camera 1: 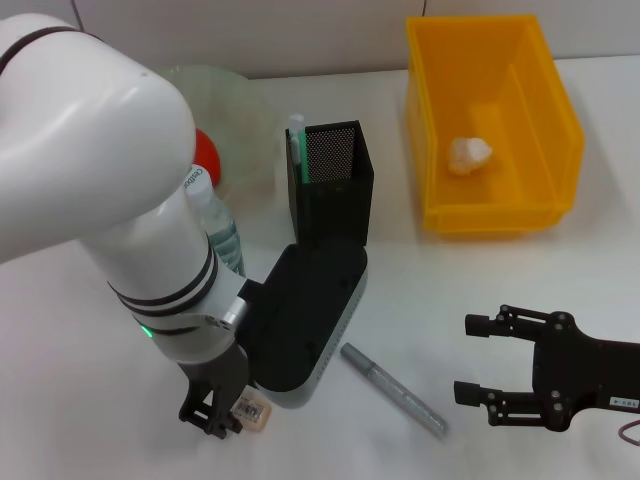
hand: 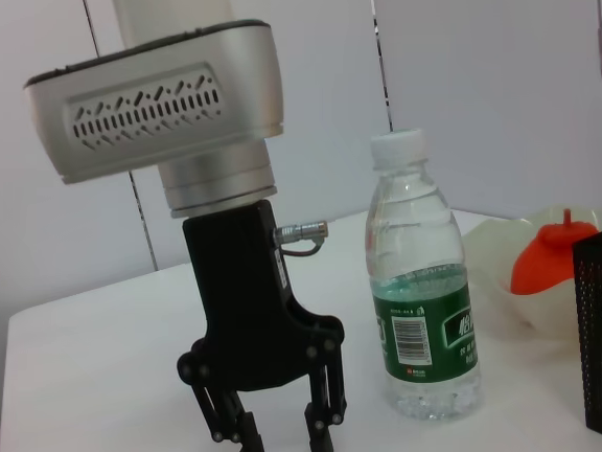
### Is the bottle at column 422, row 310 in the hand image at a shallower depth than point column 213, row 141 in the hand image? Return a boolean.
False

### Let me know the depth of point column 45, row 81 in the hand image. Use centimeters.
26.2 cm

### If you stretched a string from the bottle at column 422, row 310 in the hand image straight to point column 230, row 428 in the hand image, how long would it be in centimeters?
12.8 cm

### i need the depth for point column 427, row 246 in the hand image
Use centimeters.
36.9 cm

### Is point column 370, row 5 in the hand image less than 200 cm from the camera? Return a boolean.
True

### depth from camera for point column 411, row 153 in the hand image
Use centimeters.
36.4 cm

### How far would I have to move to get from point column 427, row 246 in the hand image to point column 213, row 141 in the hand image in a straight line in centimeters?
16.1 cm

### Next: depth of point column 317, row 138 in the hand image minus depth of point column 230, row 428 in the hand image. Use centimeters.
61.1 cm

